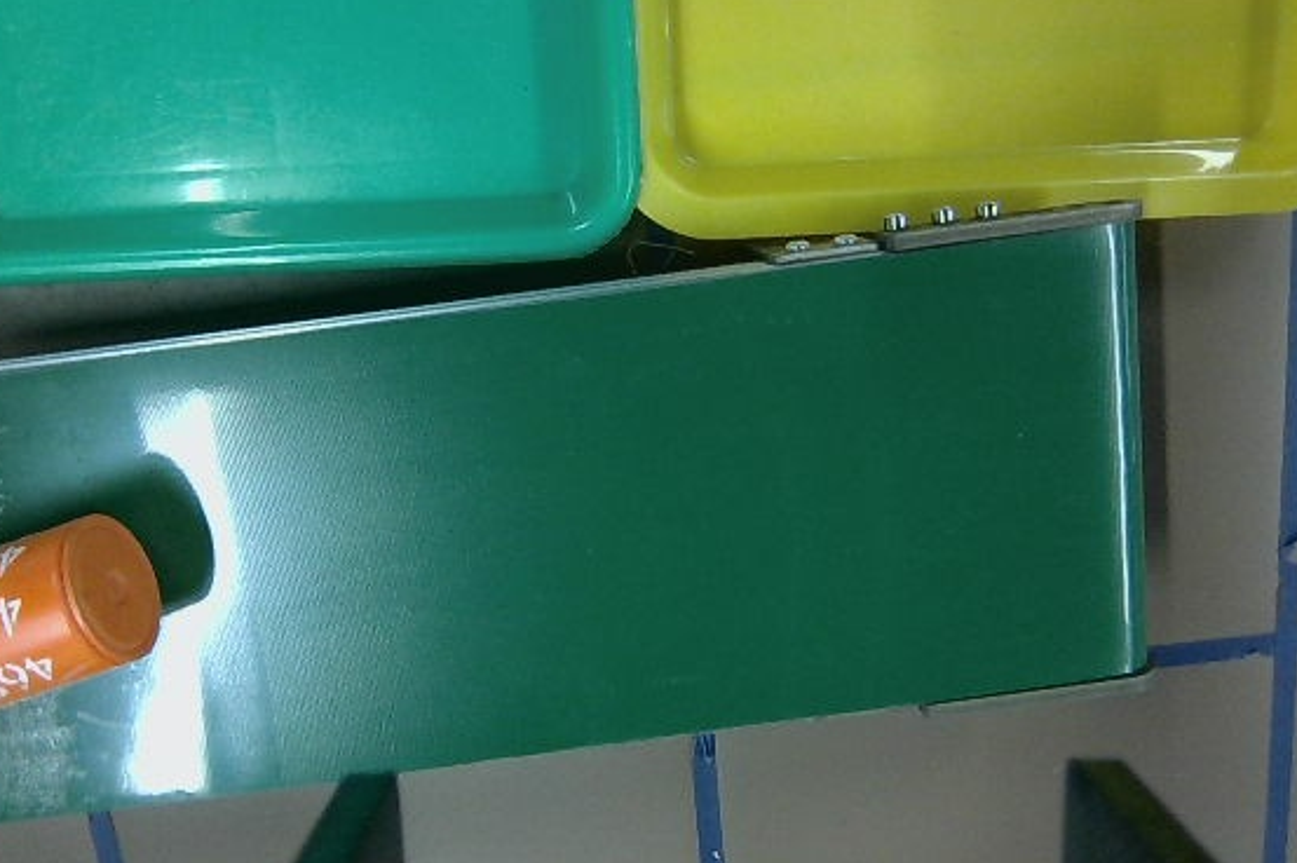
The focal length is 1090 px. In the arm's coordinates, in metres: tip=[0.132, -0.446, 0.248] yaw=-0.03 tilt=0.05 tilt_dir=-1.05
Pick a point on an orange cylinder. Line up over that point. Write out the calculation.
Orange cylinder: pixel (34, 615)
Spot straight below the gripper: (666, 489)
Offset right in the picture ≈ -0.185 m
Offset up in the picture ≈ -0.025 m
Picture right, in the arm's axes = (cos(yaw), sin(yaw)) = (cos(-0.03), sin(-0.03)) = (1.000, -0.030)
Picture up, in the arm's axes = (-sin(yaw), cos(yaw)) = (0.030, 1.000)
Move = offset right × picture right + offset up × picture up = -0.185 × (1.000, -0.030) + (-0.025) × (0.030, 1.000) = (-0.186, -0.019) m
New position = tip + move = (0.132, -0.446) + (-0.186, -0.019) = (-0.054, -0.465) m
Length of the move = √((-0.186)² + (-0.019)²) = 0.187 m
Lined up before the move (within 0.02 m)? 0.187 ≥ 0.02, so no
